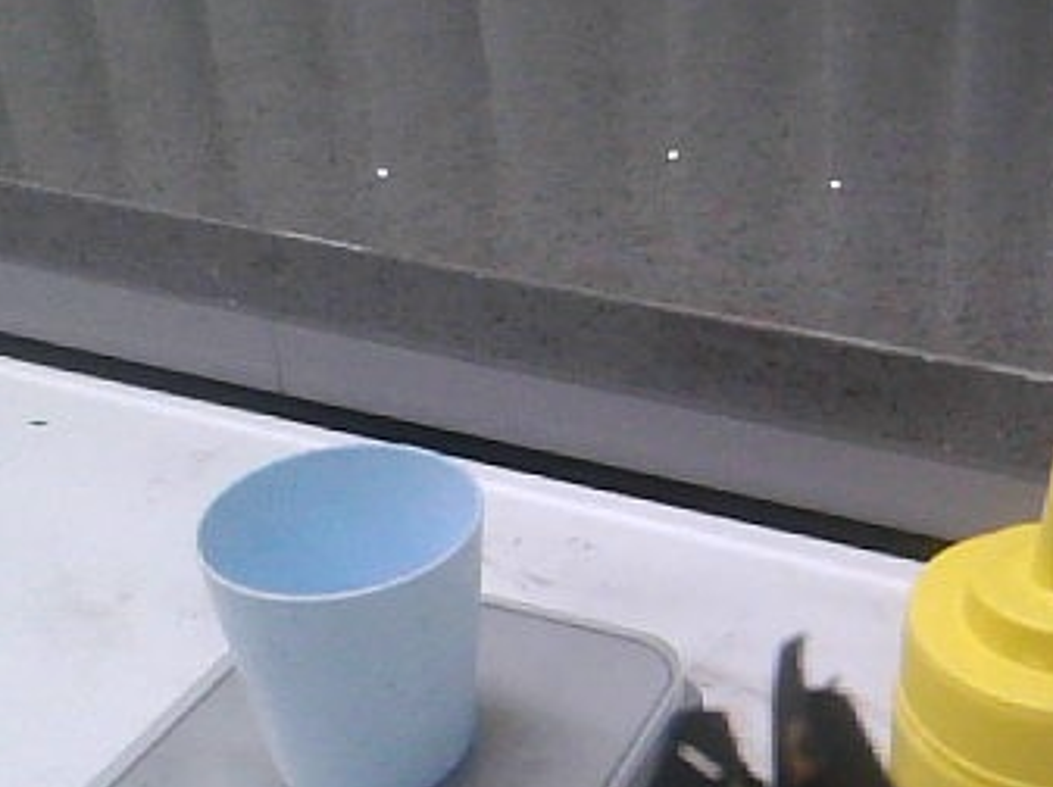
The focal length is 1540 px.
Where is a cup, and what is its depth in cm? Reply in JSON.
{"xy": [342, 554], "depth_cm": 43.4}
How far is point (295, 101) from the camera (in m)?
0.805
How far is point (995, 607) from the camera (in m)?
0.295
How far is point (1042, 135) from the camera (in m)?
0.770
